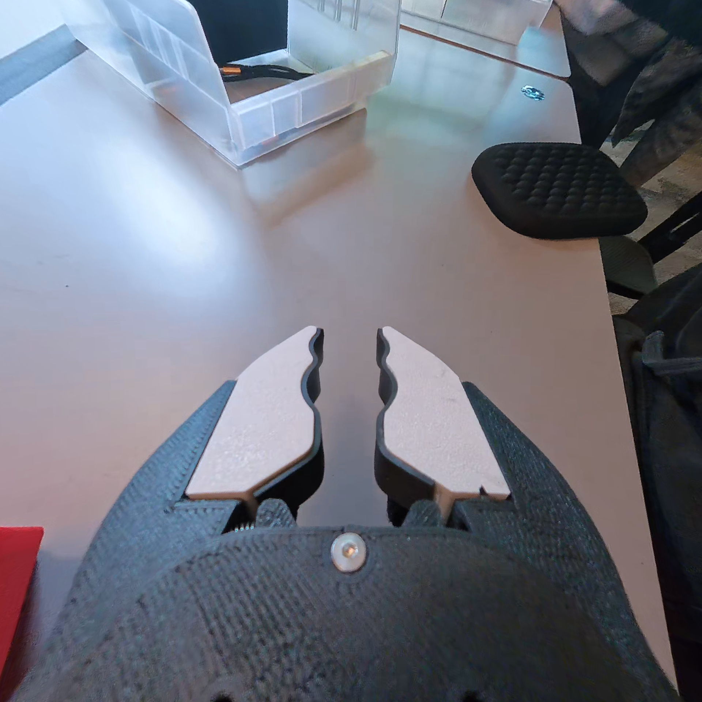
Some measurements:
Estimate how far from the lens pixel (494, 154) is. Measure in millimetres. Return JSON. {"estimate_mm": 306}
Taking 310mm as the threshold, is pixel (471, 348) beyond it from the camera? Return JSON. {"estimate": false}
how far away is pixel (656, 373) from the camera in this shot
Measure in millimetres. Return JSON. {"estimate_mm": 227}
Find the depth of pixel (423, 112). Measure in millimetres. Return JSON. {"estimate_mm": 356}
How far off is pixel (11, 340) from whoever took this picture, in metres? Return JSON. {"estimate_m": 0.175}
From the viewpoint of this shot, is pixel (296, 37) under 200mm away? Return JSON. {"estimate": false}
